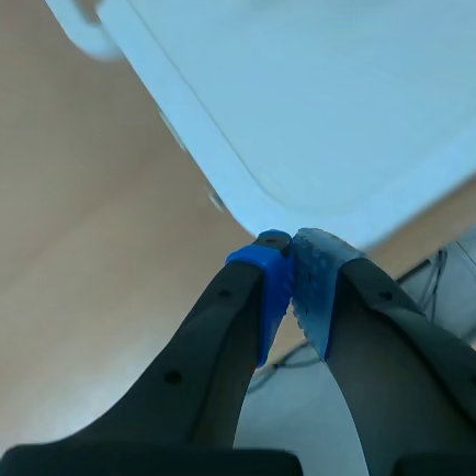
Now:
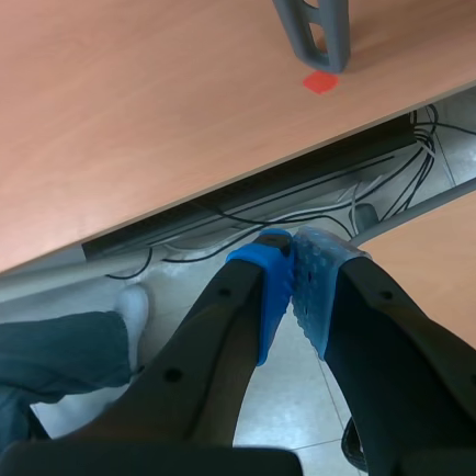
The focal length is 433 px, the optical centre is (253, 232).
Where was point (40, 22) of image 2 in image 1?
[101, 257]
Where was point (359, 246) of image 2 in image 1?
hidden
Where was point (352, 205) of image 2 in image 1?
hidden
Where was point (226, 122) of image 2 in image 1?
hidden
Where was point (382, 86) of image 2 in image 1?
[394, 252]
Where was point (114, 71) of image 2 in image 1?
[170, 284]
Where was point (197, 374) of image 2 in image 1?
on the gripper
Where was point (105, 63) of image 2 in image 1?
[161, 279]
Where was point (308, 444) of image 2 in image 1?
out of view
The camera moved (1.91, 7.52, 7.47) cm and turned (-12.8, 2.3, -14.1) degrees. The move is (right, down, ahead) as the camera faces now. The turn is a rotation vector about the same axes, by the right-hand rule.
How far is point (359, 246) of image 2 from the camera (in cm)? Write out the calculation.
Same point in image 1: hidden, so can't triangulate
Estimated depth ≈ 34.5 cm
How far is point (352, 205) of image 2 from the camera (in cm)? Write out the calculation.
Same point in image 1: hidden, so can't triangulate
Estimated depth ≈ 99.8 cm
